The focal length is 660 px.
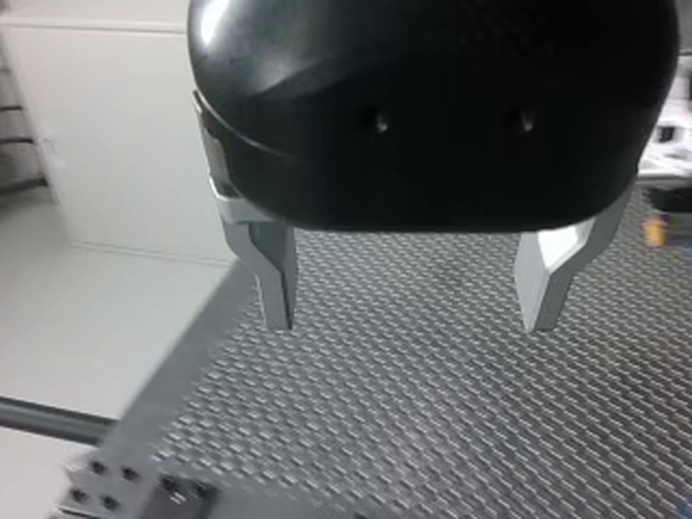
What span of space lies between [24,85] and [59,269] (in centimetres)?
55.3

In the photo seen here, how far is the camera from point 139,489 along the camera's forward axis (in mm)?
561

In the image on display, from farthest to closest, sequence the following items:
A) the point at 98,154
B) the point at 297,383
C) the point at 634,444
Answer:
the point at 98,154, the point at 297,383, the point at 634,444

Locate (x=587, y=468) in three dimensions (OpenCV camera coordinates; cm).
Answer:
(20.8, 18.0, 55.8)

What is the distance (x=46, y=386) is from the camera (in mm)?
1656

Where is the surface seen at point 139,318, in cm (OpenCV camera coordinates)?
(-57.6, 16.7, 184.8)

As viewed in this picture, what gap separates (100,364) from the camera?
5.599 feet

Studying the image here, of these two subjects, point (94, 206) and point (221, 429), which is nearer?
point (221, 429)

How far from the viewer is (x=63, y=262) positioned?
2092 mm

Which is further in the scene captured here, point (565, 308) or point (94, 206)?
point (94, 206)

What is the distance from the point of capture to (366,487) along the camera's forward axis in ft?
1.812

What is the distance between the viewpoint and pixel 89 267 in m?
2.064

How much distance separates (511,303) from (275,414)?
0.978 feet

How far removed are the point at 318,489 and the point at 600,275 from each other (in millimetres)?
434

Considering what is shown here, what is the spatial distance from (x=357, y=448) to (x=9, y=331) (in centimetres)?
155.7

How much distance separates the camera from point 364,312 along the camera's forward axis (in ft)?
2.436

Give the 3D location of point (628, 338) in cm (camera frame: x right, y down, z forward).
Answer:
(29.8, 8.4, 68.8)

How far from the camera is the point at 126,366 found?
1691mm

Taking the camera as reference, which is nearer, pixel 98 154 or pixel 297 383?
pixel 297 383

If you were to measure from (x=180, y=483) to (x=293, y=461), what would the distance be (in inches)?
3.80

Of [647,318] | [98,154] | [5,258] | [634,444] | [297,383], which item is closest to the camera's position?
[634,444]

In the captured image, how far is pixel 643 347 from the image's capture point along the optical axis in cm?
67.6

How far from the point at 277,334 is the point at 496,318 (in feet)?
0.794
